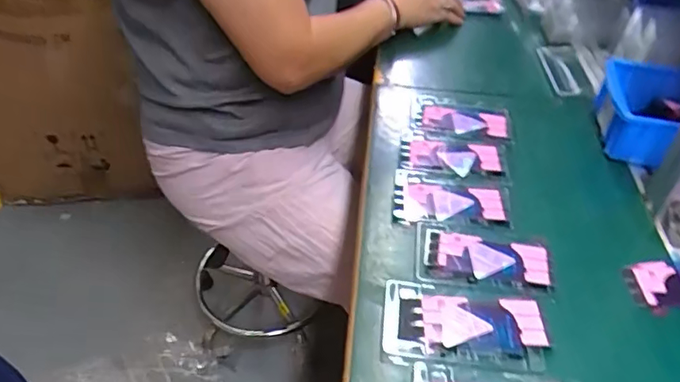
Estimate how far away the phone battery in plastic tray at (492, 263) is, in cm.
50.0
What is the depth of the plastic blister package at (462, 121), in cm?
66.6
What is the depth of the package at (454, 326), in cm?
44.8
